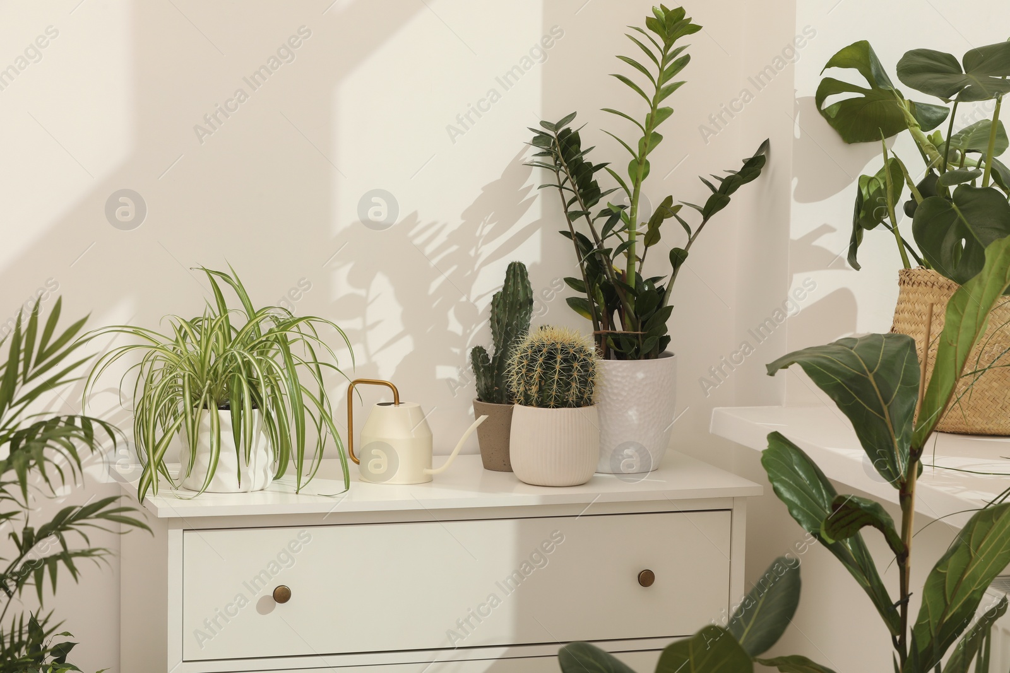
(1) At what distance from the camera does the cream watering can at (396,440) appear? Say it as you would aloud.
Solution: One hundred fifty-six centimetres
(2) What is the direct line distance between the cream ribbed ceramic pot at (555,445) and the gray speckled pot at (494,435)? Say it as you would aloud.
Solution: Thirteen centimetres
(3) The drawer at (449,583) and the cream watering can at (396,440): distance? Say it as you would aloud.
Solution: Twenty centimetres
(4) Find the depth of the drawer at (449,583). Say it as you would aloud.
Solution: One hundred fifty-one centimetres
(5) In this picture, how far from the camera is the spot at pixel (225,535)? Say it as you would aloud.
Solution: One hundred forty-five centimetres
